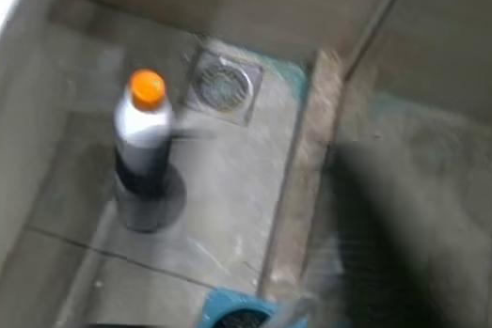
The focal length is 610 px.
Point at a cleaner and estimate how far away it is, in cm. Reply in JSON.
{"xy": [143, 109], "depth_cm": 54.3}
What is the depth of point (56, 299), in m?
0.70
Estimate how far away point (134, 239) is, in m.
0.74
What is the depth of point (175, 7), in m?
0.82
